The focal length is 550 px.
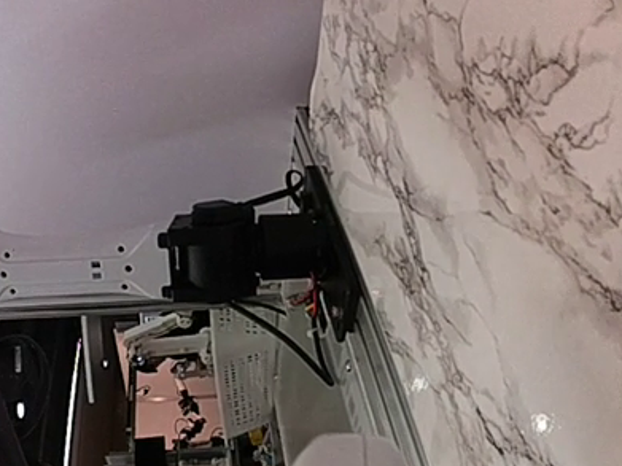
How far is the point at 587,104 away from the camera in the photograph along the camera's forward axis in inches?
6.52

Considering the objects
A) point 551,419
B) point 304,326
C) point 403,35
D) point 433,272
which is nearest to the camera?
point 551,419

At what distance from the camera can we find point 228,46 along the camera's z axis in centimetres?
58.5

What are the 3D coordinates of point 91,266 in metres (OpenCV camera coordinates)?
(-0.190, 0.026, 0.448)

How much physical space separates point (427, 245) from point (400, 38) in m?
0.132

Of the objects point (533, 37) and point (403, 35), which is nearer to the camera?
point (533, 37)

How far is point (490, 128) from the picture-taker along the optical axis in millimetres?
230

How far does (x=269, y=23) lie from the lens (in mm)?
575

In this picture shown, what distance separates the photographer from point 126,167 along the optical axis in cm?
65.7

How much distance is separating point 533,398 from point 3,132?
25.00 inches

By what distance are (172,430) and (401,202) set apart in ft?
12.047

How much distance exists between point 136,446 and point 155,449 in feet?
0.451

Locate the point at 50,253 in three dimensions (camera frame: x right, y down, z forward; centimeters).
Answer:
(-22.8, 1.4, 44.2)

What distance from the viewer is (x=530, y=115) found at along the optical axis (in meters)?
0.200

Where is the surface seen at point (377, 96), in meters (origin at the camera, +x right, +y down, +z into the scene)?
(0.047, -0.097, 0.377)

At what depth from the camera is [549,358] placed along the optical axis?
0.189 metres

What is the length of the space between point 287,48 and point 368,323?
34.2 centimetres

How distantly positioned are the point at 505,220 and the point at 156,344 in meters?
1.314

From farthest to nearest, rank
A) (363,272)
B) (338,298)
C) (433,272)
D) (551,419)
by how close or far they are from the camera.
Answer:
(338,298) → (363,272) → (433,272) → (551,419)

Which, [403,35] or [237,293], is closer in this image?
[403,35]

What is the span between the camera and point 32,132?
1.972 ft

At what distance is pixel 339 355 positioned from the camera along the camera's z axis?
49.4 cm

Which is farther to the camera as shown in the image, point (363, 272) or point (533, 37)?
point (363, 272)
